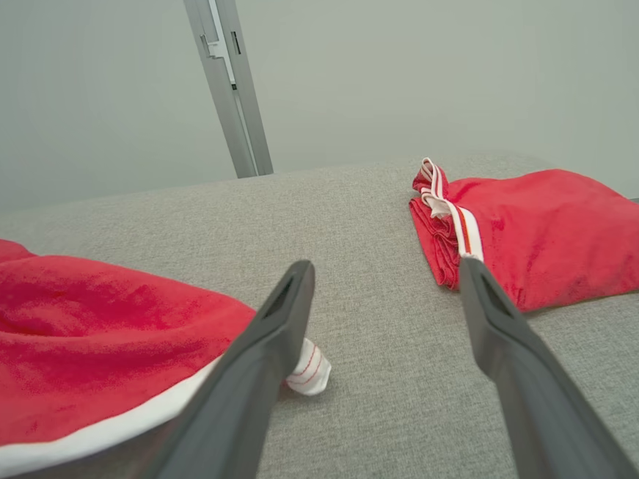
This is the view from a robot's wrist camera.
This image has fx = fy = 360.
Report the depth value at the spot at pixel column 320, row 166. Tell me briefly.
77.4 cm, roughly.
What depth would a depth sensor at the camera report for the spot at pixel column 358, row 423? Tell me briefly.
Roughly 18.3 cm.
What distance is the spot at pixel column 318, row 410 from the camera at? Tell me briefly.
Maybe 19.2 cm.
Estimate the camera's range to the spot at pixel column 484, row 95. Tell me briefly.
Around 68.5 cm.
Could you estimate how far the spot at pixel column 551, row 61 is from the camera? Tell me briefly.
Depth: 64.2 cm.
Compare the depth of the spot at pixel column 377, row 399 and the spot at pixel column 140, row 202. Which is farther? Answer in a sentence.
The spot at pixel column 140, row 202 is further.
